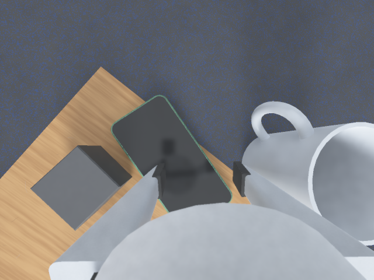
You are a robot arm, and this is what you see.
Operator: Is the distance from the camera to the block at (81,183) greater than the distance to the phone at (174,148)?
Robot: Nope.
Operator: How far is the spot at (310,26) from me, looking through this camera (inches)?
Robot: 8.8
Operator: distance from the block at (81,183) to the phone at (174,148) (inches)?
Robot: 3.7
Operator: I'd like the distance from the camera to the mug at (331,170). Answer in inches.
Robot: 6.8
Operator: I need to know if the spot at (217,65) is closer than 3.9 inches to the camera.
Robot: Nope.
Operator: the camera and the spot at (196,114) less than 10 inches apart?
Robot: Yep.
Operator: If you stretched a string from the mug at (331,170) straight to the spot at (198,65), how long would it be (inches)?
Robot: 7.3
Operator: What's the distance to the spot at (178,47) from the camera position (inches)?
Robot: 8.0
